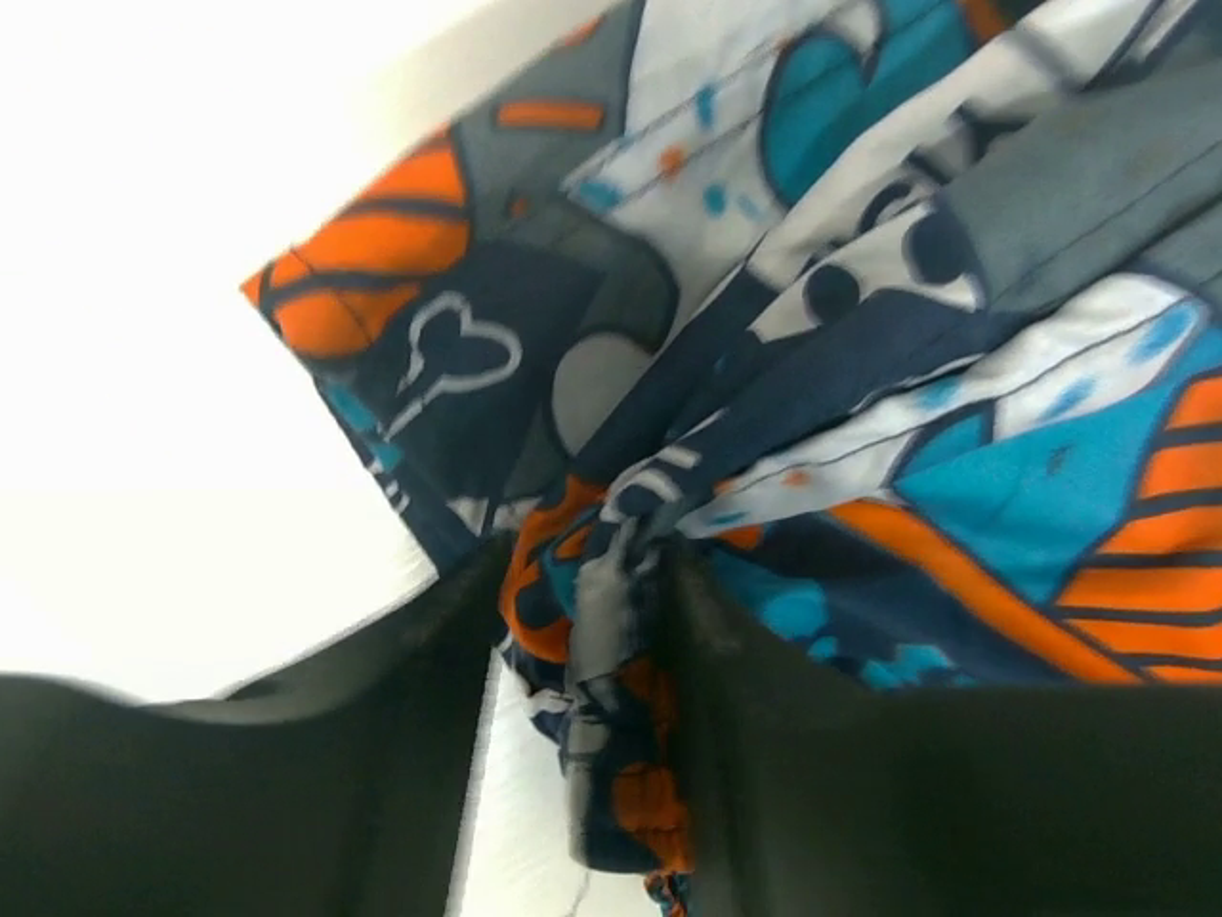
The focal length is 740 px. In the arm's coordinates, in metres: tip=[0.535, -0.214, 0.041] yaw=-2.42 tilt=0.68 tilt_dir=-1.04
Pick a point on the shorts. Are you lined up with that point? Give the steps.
Shorts: at (917, 381)
Spot straight below the gripper: (591, 545)
Gap right in the picture ≈ 0.059 m
Gap up in the picture ≈ 0.034 m
Picture right, in the arm's axes = (cos(yaw), sin(yaw)) = (cos(-2.42), sin(-2.42)) = (-0.751, -0.661)
Picture up, in the arm's axes = (-sin(yaw), cos(yaw)) = (0.661, -0.751)
Move = gap right · picture right + gap up · picture up = 0.059 · (-0.751, -0.661) + 0.034 · (0.661, -0.751) = (-0.022, -0.065) m
Goal = tip + move = (0.535, -0.214) + (-0.022, -0.065) = (0.513, -0.279) m
Distance to move = √((-0.022)² + (-0.065)²) = 0.069 m
Lined up (within 0.02 m)? 0.069 ≥ 0.02, so no
